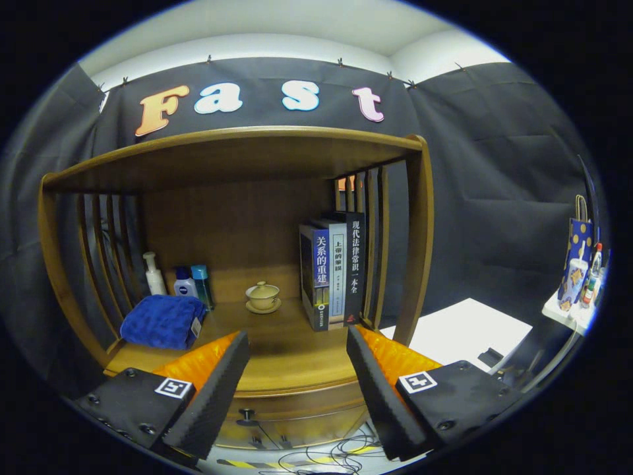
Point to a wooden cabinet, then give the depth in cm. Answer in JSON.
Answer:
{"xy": [238, 164], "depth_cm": 31.3}

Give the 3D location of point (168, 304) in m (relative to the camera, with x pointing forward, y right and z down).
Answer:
(0.401, -0.349, 0.181)

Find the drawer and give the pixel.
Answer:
[290,411]

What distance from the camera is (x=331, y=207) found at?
1.977ft

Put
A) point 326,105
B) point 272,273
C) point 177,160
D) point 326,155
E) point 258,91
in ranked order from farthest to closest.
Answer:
point 326,105, point 258,91, point 272,273, point 326,155, point 177,160

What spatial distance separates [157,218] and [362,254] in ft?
1.759

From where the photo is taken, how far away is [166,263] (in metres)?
0.499

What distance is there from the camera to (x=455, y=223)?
3.245 feet

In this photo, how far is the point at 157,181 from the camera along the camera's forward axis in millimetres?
323

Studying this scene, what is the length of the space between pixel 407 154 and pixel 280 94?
80.2 centimetres

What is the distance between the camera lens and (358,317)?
442 millimetres

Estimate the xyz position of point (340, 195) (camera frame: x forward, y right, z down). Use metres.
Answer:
(0.587, 0.068, -0.133)

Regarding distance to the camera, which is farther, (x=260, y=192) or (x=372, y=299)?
(x=260, y=192)

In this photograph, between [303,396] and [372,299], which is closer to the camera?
[303,396]

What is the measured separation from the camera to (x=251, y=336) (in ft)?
1.320

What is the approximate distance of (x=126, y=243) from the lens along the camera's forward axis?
14.41 inches

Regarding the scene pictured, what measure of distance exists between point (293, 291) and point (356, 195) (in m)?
0.359

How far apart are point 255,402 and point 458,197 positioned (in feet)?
4.112

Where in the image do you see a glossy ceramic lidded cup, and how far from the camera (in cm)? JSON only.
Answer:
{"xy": [263, 295], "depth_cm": 48.8}

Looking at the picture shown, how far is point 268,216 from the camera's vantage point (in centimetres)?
56.1
